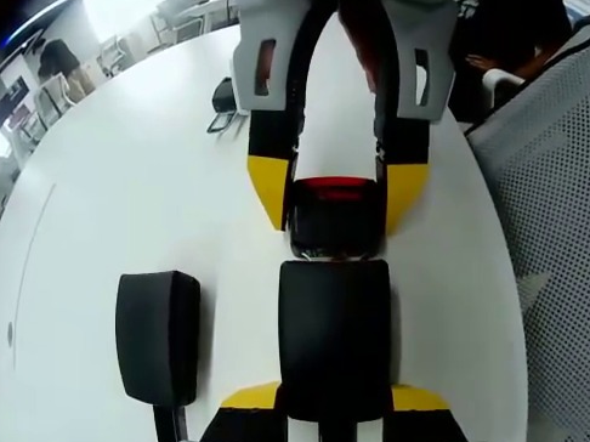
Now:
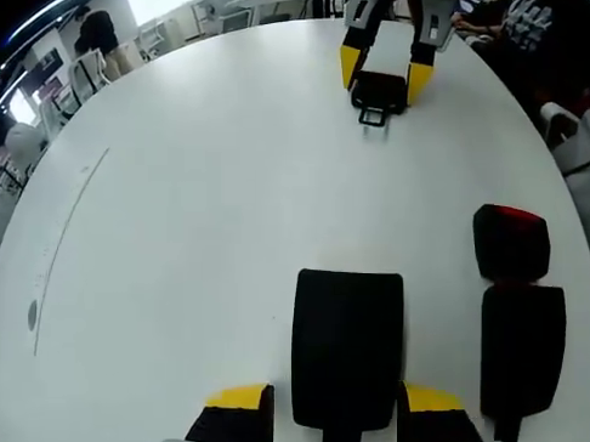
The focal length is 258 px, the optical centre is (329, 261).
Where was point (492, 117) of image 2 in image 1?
hidden
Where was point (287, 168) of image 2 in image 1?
[157, 173]
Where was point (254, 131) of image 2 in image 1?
[144, 145]
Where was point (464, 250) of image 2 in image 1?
hidden
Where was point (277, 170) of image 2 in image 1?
[150, 177]
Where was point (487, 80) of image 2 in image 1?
hidden
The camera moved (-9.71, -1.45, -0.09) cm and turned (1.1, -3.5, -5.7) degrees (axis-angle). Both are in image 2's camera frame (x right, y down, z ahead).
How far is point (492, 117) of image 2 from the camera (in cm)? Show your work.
Same point in image 1: hidden, so can't triangulate
Estimated depth ≈ 21.9 cm
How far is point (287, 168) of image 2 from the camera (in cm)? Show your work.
Same point in image 1: (157, 173)
Lens distortion: too large to triangulate
Estimated depth ≈ 18.8 cm
